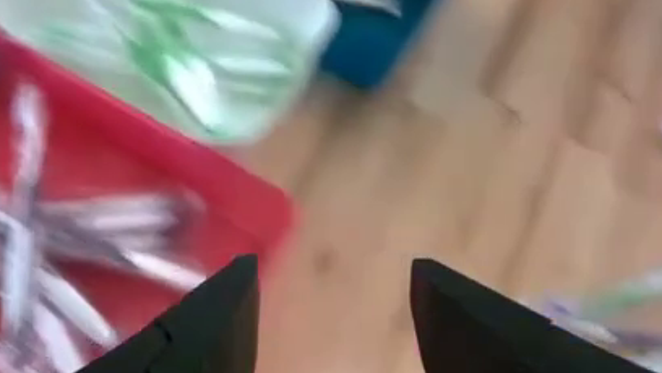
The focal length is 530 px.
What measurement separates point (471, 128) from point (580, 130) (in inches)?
3.81

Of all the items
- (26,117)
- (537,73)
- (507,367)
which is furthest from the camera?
(537,73)

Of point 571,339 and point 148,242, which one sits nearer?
point 571,339

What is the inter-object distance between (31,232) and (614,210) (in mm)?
421

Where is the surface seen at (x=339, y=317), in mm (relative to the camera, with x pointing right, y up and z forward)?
(5, -87, 353)

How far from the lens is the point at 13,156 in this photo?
0.347m

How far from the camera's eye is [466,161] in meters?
0.422

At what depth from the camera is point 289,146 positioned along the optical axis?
397 millimetres

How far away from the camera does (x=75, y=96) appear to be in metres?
0.330

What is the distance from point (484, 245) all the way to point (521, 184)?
2.53 inches

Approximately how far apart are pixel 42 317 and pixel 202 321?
27.0cm

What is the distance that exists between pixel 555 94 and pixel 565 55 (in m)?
0.047

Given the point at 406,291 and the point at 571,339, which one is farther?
the point at 406,291

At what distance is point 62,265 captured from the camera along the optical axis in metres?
0.321

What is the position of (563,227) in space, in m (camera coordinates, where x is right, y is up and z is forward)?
(0.176, -0.032, 0.415)

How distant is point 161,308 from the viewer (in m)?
0.329

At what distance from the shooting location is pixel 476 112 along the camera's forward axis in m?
0.443

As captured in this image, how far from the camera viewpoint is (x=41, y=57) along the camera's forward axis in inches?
12.38

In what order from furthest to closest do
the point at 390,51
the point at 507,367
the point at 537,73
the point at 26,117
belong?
the point at 537,73
the point at 390,51
the point at 26,117
the point at 507,367

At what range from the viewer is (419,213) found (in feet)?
1.299

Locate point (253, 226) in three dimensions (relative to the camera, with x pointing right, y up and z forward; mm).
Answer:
(-54, -27, 360)

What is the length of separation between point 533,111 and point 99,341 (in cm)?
37.6

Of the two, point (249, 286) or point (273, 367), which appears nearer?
point (249, 286)
